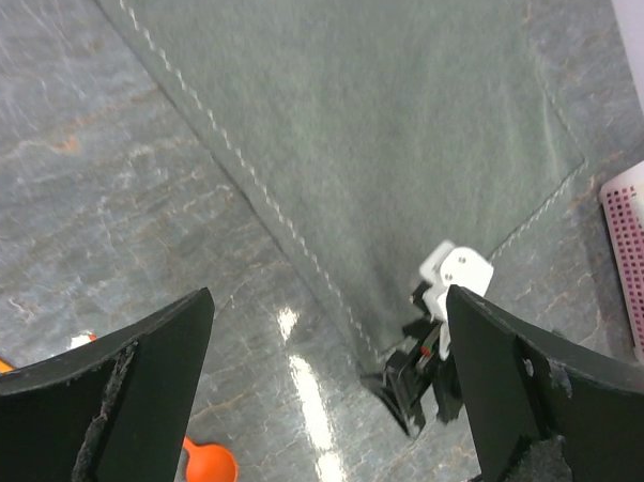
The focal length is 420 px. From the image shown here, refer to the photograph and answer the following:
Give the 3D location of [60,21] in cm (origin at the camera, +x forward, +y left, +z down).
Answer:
(37.5, 23.1, -19.4)

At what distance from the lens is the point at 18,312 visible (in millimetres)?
335

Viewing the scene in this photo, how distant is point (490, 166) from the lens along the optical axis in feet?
1.778

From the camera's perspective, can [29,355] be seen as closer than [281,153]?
Yes

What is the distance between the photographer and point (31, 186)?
350mm

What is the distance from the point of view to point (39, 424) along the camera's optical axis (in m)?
0.063

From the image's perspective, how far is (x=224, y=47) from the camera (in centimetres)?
42.8

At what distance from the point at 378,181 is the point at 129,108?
260 mm

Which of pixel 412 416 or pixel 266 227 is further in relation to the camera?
pixel 266 227

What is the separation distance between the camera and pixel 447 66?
537mm

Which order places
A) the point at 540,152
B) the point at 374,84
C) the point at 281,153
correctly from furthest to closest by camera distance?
the point at 540,152 → the point at 374,84 → the point at 281,153

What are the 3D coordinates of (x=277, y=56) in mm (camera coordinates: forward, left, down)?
(449, 47, -198)

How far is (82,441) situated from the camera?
2.91 inches

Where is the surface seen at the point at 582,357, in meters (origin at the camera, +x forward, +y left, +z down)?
(0.082, -0.053, 0.024)

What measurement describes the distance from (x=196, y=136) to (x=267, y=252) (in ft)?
0.431

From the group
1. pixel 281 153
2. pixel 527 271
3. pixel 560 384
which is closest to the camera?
pixel 560 384

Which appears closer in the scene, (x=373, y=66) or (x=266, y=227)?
(x=266, y=227)

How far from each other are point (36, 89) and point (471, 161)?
18.33 inches

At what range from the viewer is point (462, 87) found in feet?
1.780

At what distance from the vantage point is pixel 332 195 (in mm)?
451

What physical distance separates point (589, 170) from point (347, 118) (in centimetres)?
40.6

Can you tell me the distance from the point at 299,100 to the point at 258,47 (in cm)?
6.8

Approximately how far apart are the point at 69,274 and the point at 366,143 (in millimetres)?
320
